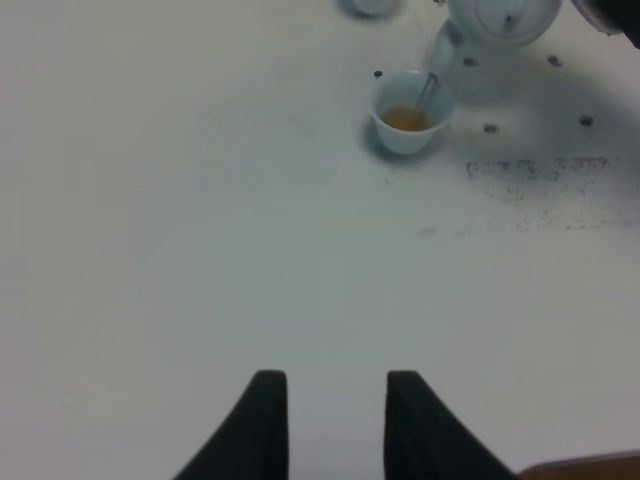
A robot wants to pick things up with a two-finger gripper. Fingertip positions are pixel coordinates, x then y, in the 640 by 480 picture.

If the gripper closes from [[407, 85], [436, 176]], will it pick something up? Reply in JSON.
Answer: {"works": true}

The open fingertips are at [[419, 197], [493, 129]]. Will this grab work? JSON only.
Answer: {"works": false, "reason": "slips"}

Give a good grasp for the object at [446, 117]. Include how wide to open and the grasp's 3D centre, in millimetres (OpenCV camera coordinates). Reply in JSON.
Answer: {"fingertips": [[351, 121], [463, 140]], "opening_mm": 79, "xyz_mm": [57, -80, 428]}

